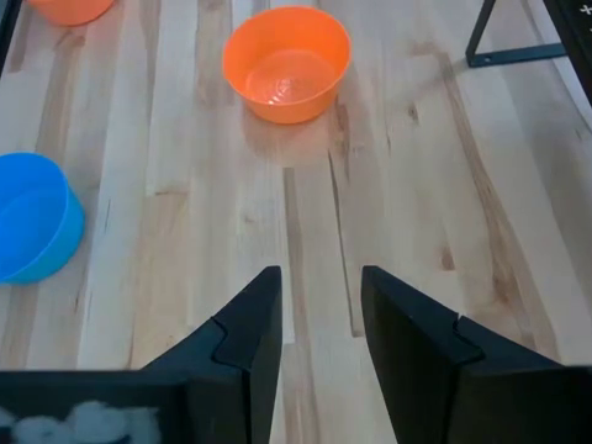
is the surface at (242, 57) further away than 30 inches from cam
Format: JSON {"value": false}
distance from camera to the surface at (276, 133)? Report lengths in inches. Format: JSON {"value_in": 15.2}
Is the surface at (27, 147) nearer the camera than the surface at (246, 254), or is it the reverse? Format: JSON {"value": "surface at (246, 254)"}
Next, the distance between the surface at (242, 57) and the surface at (246, 254). Report lengths in inches. Format: JSON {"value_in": 7.7}
From where this photo was taken, how far away is the surface at (25, 91)? Report lengths in inches. Format: JSON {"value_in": 17.4}
Compute the depth of the surface at (443, 184) in camera coordinates. Report lengths in inches. Format: JSON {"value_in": 13.7}
camera to the surface at (482, 316) distance pls
Report lengths in inches. Format: JSON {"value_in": 12.0}
I'm wondering how far the surface at (443, 184) is from the surface at (482, 316). Report lengths in inches. Format: JSON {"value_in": 4.5}
